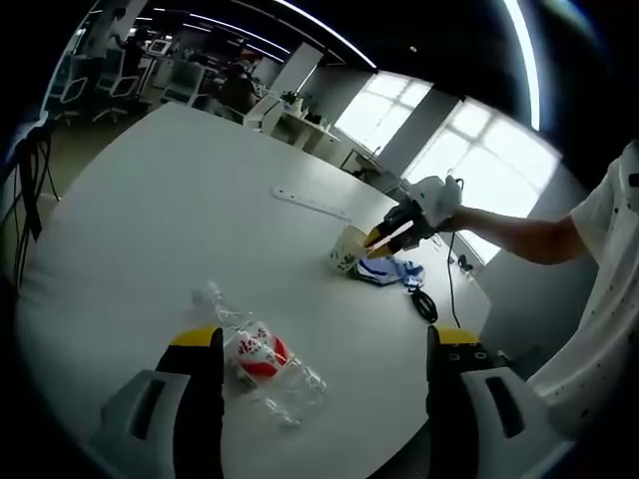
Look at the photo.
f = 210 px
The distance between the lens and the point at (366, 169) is 3.18 metres.
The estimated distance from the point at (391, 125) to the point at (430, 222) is 3.70 metres.
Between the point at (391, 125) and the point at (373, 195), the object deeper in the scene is the point at (391, 125).
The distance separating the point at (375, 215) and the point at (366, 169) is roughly 2.49 metres.
